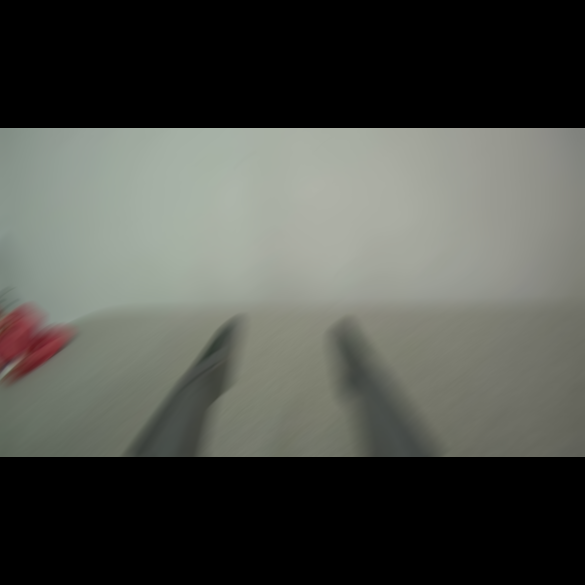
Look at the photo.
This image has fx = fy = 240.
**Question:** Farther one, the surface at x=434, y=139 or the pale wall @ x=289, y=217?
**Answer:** The pale wall @ x=289, y=217.

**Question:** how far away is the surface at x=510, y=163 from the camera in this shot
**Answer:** 0.356 m.

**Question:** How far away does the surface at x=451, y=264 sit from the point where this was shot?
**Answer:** 0.442 m.

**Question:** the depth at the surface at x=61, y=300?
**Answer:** 0.835 m.

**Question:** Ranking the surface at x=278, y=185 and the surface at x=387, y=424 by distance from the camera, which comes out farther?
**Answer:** The surface at x=278, y=185.

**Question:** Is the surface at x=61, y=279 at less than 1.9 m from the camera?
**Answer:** Yes.

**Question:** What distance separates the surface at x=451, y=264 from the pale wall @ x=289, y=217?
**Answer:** 0.321 m.

